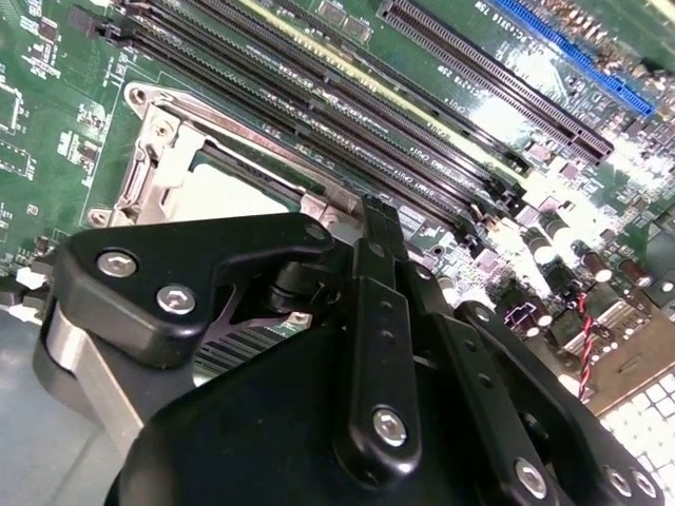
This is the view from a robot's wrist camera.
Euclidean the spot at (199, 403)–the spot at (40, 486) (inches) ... 5.4
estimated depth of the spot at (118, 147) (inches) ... 6.0
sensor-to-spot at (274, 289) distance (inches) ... 4.3
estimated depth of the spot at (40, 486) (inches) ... 5.9
